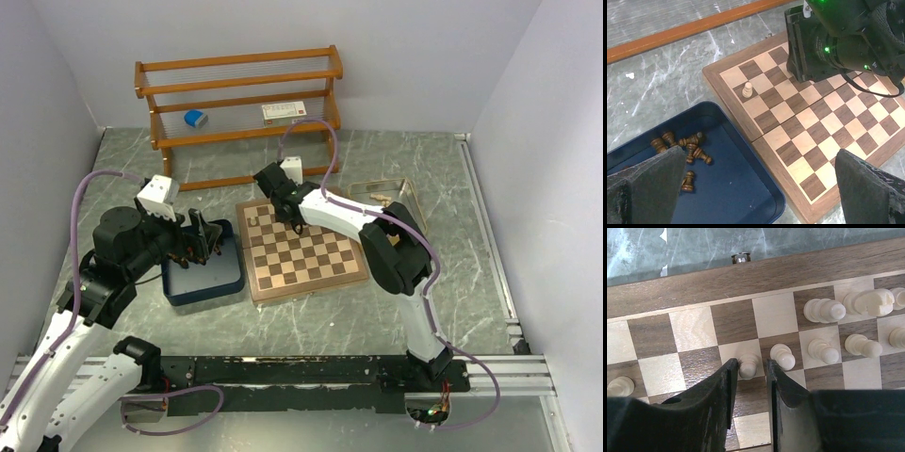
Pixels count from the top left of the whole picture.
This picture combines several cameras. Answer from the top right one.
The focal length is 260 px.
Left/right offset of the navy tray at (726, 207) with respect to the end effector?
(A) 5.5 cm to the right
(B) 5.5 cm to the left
B
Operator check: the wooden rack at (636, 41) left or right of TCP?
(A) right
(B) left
B
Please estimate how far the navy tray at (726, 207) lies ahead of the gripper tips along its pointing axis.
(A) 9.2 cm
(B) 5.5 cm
B
